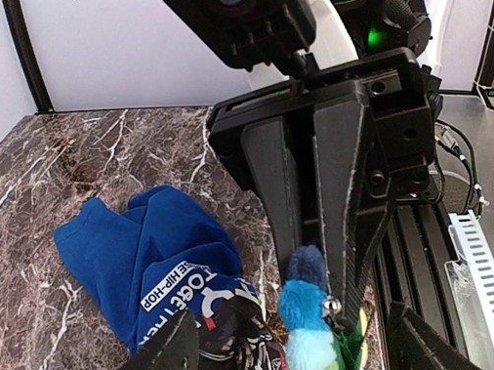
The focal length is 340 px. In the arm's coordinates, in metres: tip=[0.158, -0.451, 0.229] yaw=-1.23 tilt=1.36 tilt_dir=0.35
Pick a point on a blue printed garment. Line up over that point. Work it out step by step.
Blue printed garment: at (151, 261)
Spot straight below the gripper: (286, 328)
Gap right in the image: about -0.134 m
Gap up in the image: about 0.136 m
Image right, in the arm's axes = (cos(yaw), sin(yaw)) = (cos(-1.23), sin(-1.23)) = (0.334, -0.942)
Image up, in the arm's axes = (-sin(yaw), cos(yaw)) = (0.942, 0.334)
Move = gap right * image right + gap up * image up = -0.134 * (0.334, -0.942) + 0.136 * (0.942, 0.334) = (0.083, 0.172) m
Target = tip + move = (0.158, -0.451) + (0.083, 0.172) = (0.241, -0.279) m
Distance to move = sqrt(0.083^2 + 0.172^2) = 0.191 m
Lined up already (within 0.02 m)? 0.191 >= 0.02, so no
